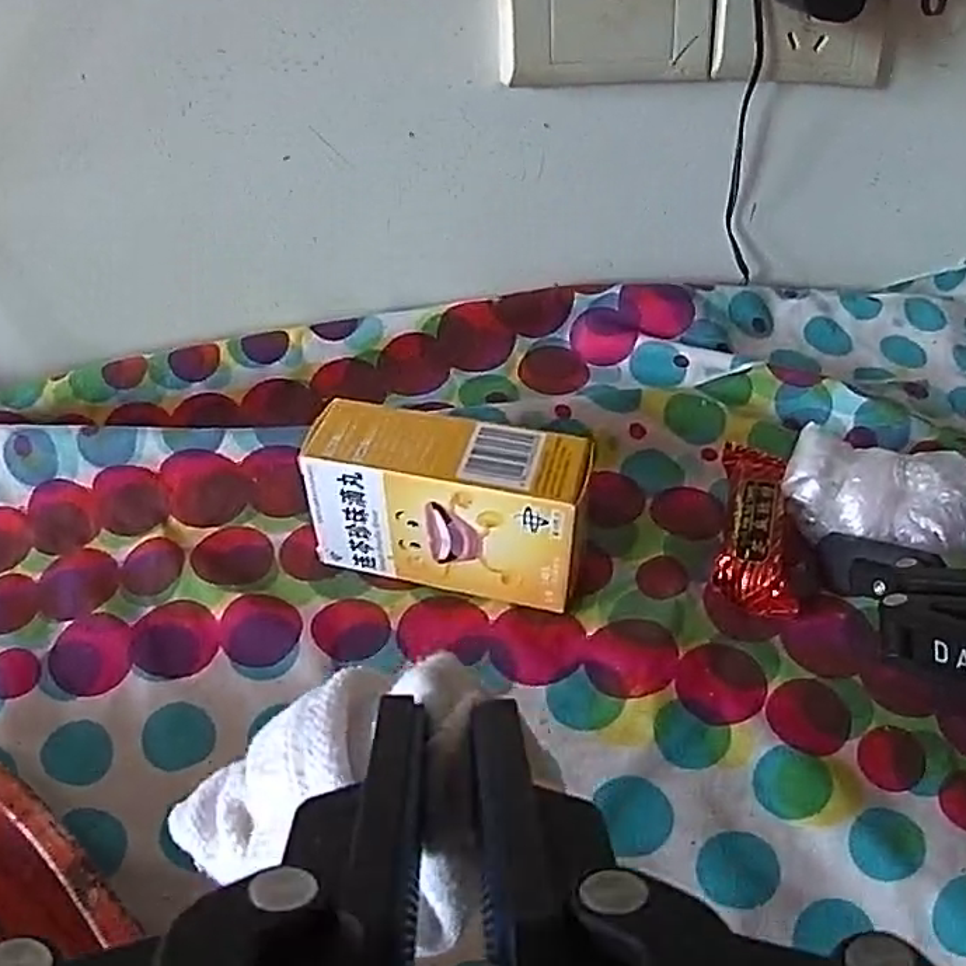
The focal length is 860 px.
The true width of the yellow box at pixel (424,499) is 5.8 centimetres.
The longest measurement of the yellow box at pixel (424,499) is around 8.6 centimetres.
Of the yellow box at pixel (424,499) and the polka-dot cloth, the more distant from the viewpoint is the polka-dot cloth.
